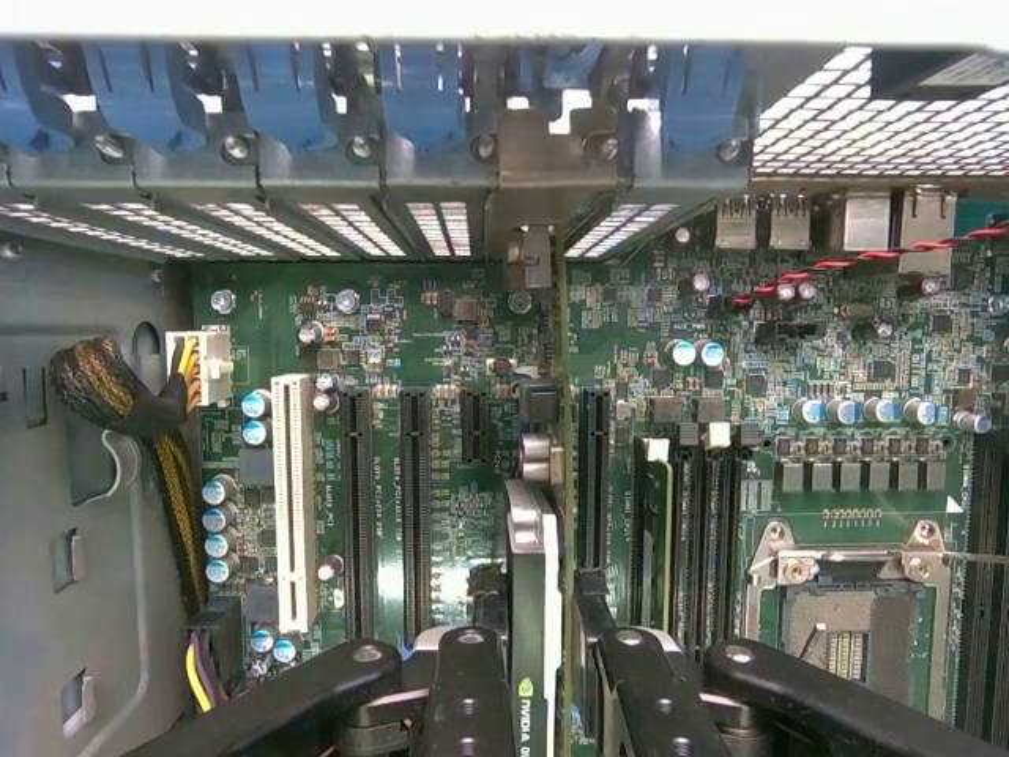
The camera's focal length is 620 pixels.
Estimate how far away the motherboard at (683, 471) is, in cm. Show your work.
Real size ≈ 27.5 cm
Opposite edges: (202, 453), (972, 482)
Apparent size = √((972 - 202)² + (482 - 453)²) = 771 px
Distance from the camera = focal length × real size / apparent size = 620 × 27.5 / 771 = 22.1 cm
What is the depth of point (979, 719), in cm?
23.0
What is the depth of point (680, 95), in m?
0.09
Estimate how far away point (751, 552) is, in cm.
22.3
